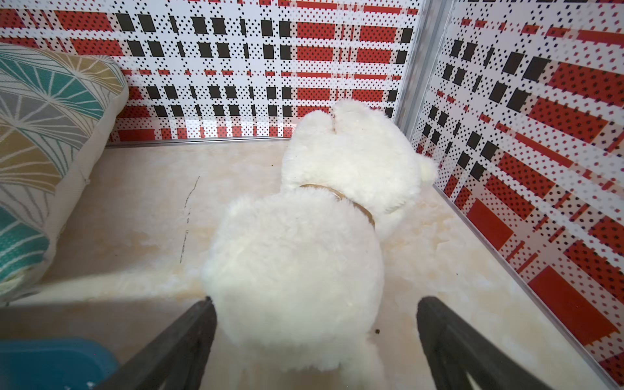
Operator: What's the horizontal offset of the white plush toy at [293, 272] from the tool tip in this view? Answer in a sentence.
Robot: My estimate is 0.5 inches left.
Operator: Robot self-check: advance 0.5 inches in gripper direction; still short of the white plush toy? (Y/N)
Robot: Y
